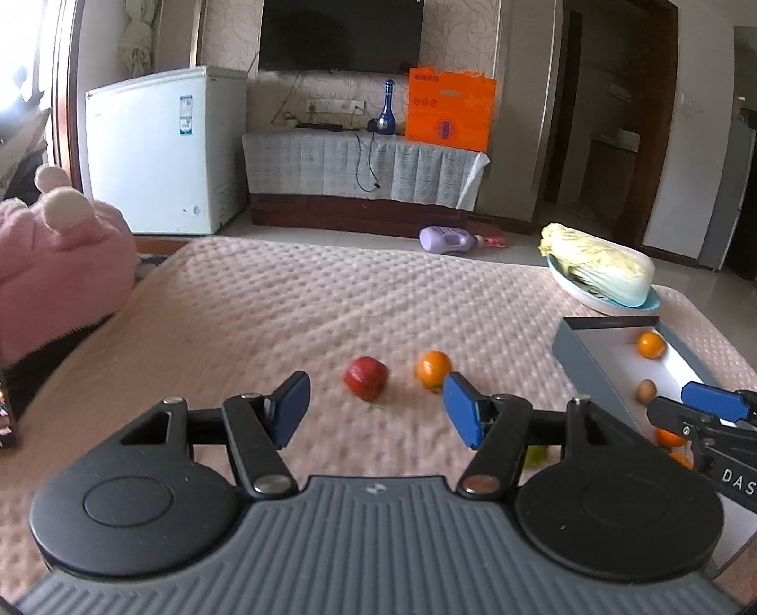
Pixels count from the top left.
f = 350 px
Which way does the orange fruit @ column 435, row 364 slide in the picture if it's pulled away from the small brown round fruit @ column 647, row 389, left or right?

left

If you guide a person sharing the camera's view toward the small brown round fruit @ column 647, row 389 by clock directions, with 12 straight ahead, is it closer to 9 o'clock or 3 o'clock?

3 o'clock

